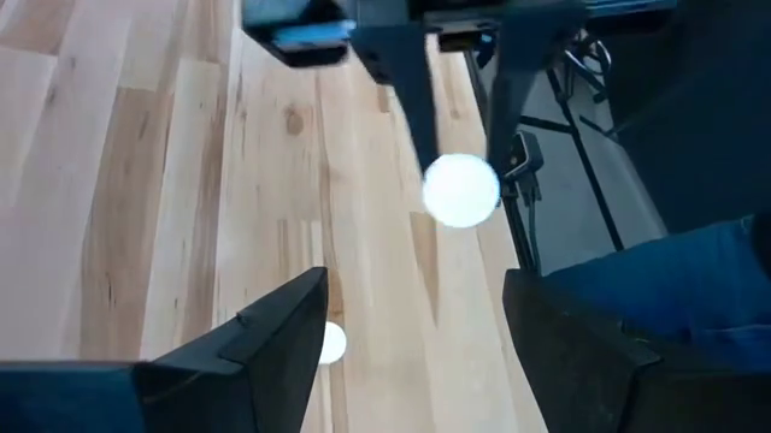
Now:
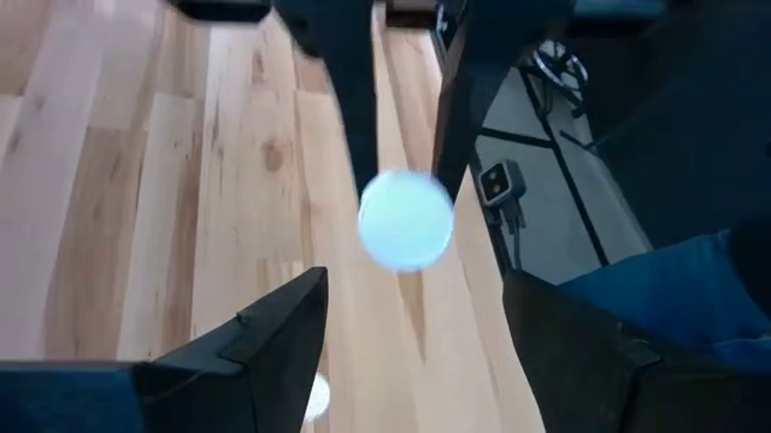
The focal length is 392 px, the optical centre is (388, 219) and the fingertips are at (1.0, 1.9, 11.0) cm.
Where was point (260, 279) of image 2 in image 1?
[280, 239]
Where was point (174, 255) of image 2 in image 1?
[199, 212]
